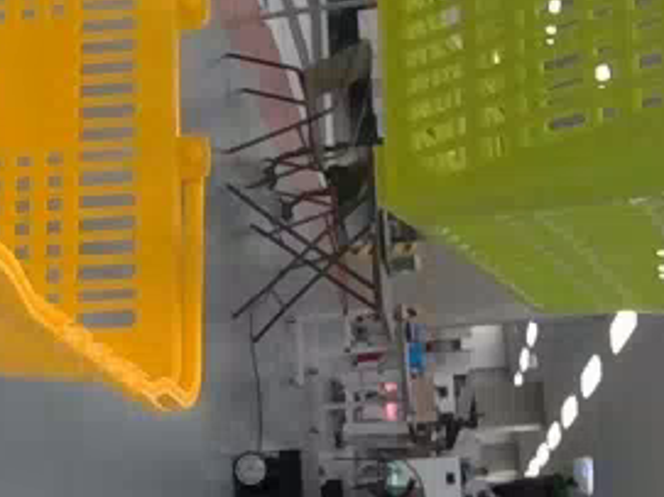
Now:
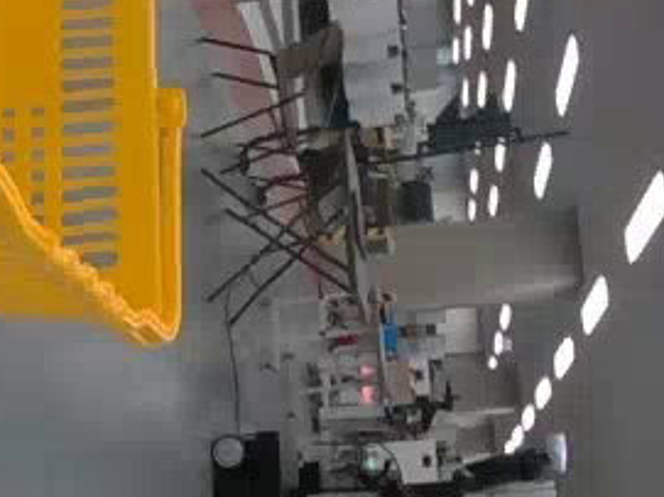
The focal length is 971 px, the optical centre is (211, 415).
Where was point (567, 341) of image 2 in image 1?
[594, 360]
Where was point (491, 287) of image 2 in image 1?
[516, 305]
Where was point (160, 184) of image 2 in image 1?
[180, 237]
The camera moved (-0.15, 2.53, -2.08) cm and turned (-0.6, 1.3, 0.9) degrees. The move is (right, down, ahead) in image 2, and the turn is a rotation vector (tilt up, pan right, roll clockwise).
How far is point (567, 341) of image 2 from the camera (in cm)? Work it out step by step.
Match in image 1: (594, 360)
Lens distortion: small
Corrected for the turn = (594, 360) rotated by (0.6, -1.3, -0.9) degrees = (568, 345)
Parallax in y = 345 − 341 = 4 px, too small to triangulate
Estimated depth ≈ 791.4 cm
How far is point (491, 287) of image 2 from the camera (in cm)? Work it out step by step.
Match in image 1: (516, 305)
Lens distortion: small
Corrected for the turn = (516, 305) rotated by (0.6, -1.3, -0.9) degrees = (491, 291)
Parallax in y = 291 − 287 = 4 px, too small to triangulate
Estimated depth ≈ 727.3 cm
